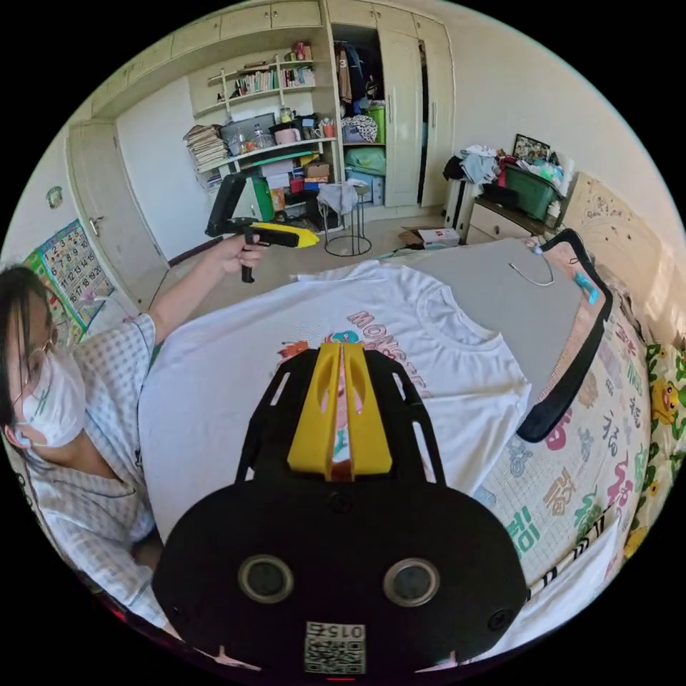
The spot at pixel (x=200, y=229) is at a depth of 178 cm.
Relative to the camera, the spot at pixel (x=493, y=425) sits at a depth of 26 cm.
Depth comparison of the spot at pixel (x=397, y=329) and the spot at pixel (x=475, y=236): the farther is the spot at pixel (x=475, y=236).
Looking through the camera, the spot at pixel (x=386, y=384) is about 9 cm away.
From the viewpoint of this photo, the spot at pixel (x=459, y=466) is 24 cm away.
The Euclidean distance from the spot at pixel (x=386, y=384) to the spot at pixel (x=475, y=236) measures 182 cm.
The spot at pixel (x=314, y=374) sits 9 cm from the camera.
The spot at pixel (x=314, y=374) and the spot at pixel (x=200, y=229) are 278 cm apart.
